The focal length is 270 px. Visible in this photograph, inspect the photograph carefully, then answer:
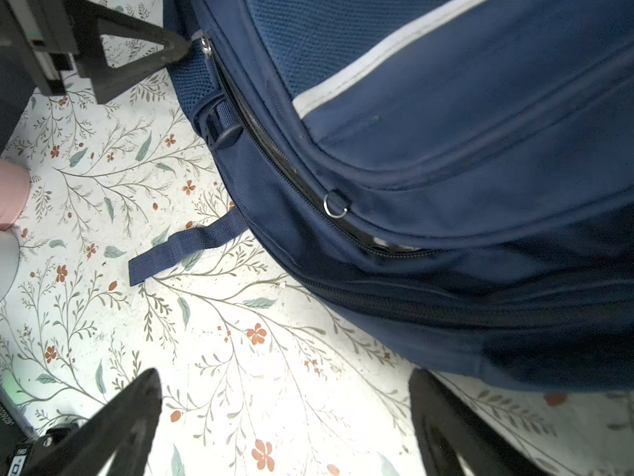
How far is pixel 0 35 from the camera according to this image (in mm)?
113

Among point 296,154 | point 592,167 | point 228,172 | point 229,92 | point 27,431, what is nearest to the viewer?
point 592,167

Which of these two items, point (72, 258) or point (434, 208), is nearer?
point (434, 208)

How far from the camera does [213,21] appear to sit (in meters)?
0.150

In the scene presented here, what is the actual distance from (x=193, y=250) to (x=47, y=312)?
19.8cm

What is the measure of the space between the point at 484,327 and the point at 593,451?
102mm

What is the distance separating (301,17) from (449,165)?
0.282 feet

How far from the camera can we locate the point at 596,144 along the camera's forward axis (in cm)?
9.6

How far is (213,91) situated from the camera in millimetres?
197

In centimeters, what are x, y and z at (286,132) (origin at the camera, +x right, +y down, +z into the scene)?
(-1.7, -5.2, 13.8)

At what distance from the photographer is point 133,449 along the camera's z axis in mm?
66

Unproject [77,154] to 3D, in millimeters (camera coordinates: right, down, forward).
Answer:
(-301, -98, 300)

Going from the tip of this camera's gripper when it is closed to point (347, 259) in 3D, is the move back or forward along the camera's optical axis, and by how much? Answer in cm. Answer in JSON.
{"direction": "forward", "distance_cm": 5.5}

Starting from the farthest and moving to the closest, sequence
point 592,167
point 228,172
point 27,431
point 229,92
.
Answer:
point 27,431 → point 228,172 → point 229,92 → point 592,167

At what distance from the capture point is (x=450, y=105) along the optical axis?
10.4 centimetres

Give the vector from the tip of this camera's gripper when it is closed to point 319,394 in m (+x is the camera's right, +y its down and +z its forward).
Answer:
(0.012, 0.051, 0.090)

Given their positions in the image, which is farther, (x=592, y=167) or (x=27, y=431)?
(x=27, y=431)

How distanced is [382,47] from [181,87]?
0.183 meters

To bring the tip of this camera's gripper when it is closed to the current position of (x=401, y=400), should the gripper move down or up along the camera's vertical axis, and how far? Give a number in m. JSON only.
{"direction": "down", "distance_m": 0.045}

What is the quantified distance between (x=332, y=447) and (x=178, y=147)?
27.7 centimetres

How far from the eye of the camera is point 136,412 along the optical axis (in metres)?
0.070

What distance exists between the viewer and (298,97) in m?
0.121

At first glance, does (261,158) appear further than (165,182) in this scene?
No

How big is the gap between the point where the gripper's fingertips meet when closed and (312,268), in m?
0.062

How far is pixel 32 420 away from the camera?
0.235 meters

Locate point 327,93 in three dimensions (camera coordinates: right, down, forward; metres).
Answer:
(0.004, -0.059, 0.116)

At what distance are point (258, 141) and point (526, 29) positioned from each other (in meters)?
0.127
